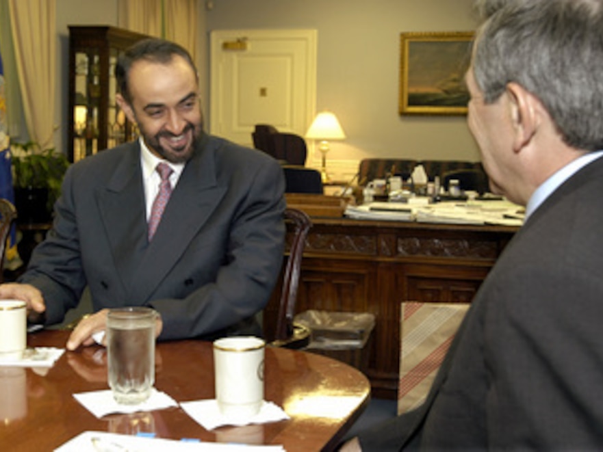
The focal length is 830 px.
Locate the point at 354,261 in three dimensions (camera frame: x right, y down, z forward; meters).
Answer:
(0.26, 0.18, 4.13)

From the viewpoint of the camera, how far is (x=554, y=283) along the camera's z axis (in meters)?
0.84

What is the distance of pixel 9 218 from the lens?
8.36 ft

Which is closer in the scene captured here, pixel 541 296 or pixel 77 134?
pixel 541 296

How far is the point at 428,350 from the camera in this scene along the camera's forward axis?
3.25 metres

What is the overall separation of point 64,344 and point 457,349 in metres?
1.03

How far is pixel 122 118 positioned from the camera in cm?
749

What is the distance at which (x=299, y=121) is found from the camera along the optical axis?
10344 millimetres

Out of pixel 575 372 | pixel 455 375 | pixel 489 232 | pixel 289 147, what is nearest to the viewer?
pixel 575 372

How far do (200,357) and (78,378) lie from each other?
0.27 metres

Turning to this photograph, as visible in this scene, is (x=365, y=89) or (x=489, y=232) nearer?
(x=489, y=232)

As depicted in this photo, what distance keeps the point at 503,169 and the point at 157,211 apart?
51.0 inches

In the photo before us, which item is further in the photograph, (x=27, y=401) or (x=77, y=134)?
(x=77, y=134)

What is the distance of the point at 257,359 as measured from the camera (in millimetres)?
1314

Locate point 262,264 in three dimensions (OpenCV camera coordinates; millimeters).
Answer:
(-100, 100, 2118)

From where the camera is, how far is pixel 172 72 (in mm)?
2185

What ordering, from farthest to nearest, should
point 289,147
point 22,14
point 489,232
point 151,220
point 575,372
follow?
point 289,147, point 22,14, point 489,232, point 151,220, point 575,372

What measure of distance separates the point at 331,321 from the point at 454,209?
903 mm

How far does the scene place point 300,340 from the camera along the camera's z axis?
224 centimetres

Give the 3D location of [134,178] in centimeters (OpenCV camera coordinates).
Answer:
(-46, -13, 227)

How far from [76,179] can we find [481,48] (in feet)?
4.98

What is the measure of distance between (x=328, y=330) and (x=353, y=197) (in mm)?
989

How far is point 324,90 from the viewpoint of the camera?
33.8ft
